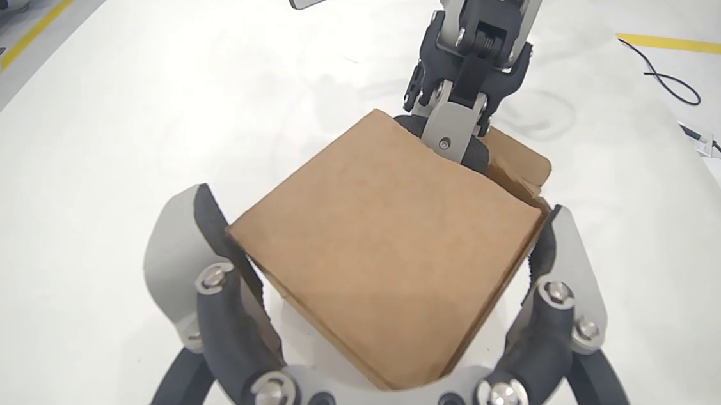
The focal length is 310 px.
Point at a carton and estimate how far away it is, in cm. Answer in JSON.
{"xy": [384, 232], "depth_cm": 10.2}
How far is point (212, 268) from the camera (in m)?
0.080
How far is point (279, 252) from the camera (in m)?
0.097
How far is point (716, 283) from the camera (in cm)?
18.2
